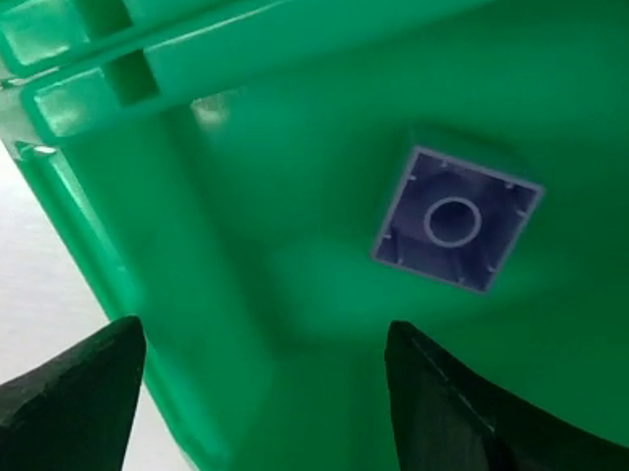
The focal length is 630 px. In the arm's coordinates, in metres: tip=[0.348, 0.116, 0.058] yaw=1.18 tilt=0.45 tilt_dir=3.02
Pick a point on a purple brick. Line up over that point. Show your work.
Purple brick: at (457, 219)
Where the gripper would land: (286, 256)
Error right in the image ≈ 0.047 m
Error up in the image ≈ 0.016 m
Image right, in the arm's axes = (cos(yaw), sin(yaw)) = (cos(1.18), sin(1.18)) = (0.381, 0.925)
Image up, in the arm's axes = (-sin(yaw), cos(yaw)) = (-0.925, 0.381)
Move = error right * image right + error up * image up = 0.047 * (0.381, 0.925) + 0.016 * (-0.925, 0.381) = (0.003, 0.050) m
Goal = tip + move = (0.348, 0.116) + (0.003, 0.050) = (0.351, 0.166) m
Length of the move = sqrt(0.003^2 + 0.050^2) = 0.050 m
Lined up already (within 0.02 m)? 0.050 >= 0.02, so no
